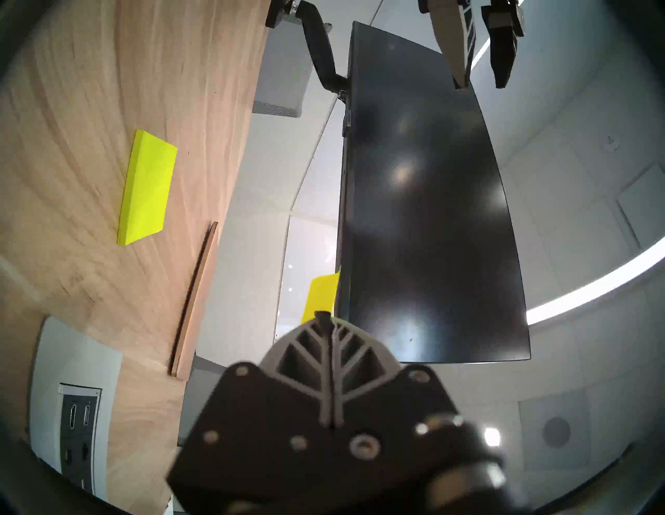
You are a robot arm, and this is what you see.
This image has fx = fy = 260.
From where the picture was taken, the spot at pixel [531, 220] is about 1998 millimetres away.
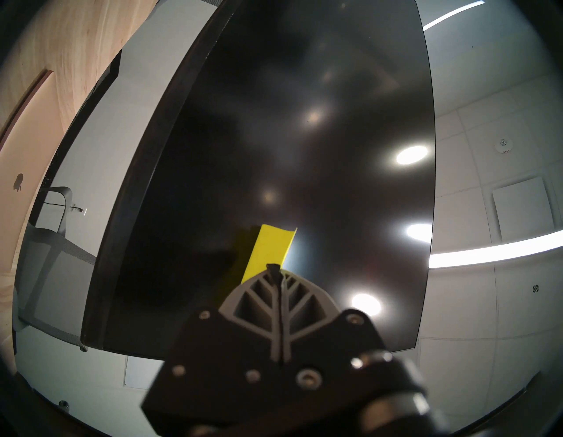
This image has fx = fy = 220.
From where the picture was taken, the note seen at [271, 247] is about 149 millimetres away.
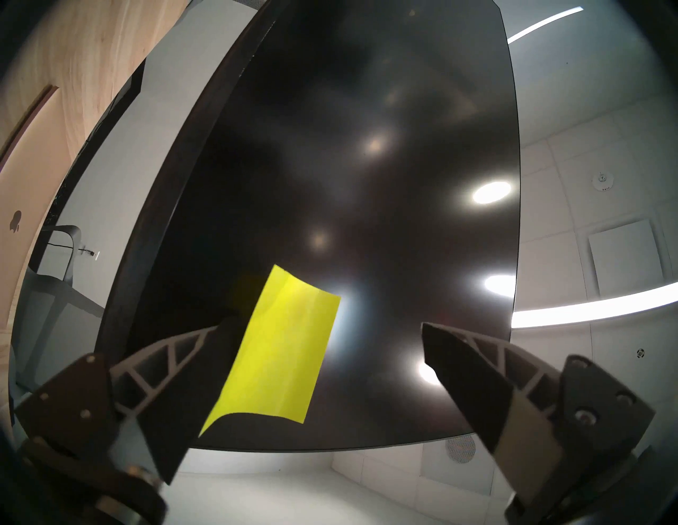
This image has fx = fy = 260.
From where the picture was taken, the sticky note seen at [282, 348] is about 135 millimetres away.
